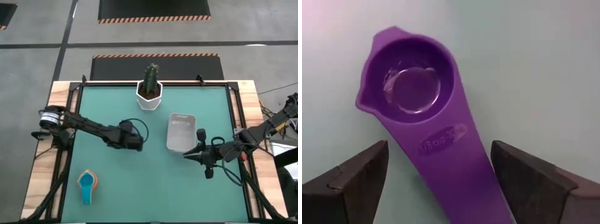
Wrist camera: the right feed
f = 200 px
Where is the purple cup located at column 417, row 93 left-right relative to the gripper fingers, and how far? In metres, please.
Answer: About 0.013 m left, I think.
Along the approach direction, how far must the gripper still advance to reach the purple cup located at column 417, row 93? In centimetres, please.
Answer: Something like 1.0 cm.
